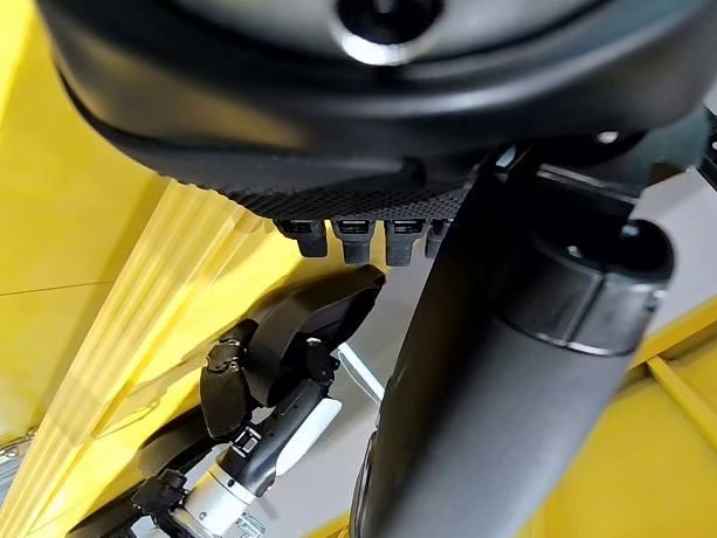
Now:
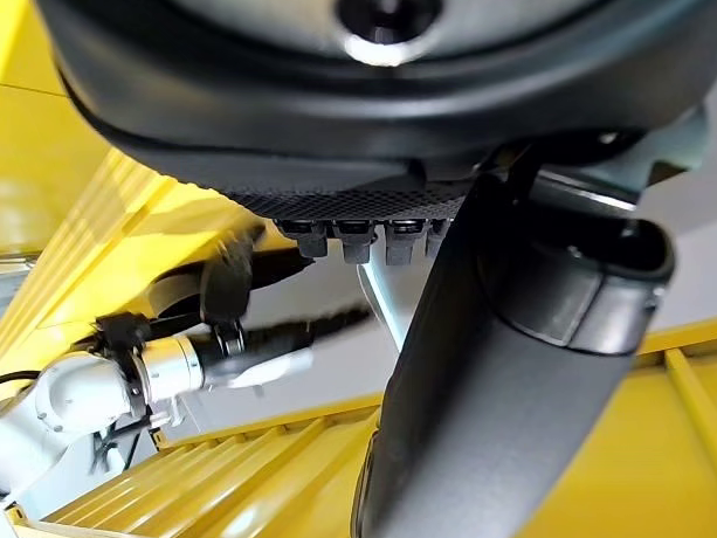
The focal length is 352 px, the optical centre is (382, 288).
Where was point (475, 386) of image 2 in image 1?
on the gripper
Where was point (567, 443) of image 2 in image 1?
on the gripper
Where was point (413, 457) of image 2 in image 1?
on the gripper
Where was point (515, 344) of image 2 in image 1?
on the gripper
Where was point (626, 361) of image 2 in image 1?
on the gripper
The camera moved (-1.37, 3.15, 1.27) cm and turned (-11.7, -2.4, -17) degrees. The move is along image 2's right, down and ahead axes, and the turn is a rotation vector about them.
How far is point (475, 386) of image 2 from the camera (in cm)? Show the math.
Match in image 1: it moves with the camera, so can't triangulate
Estimated depth ≈ 6.1 cm
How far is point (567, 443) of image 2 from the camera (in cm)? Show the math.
Match in image 1: it moves with the camera, so can't triangulate
Estimated depth ≈ 6.2 cm
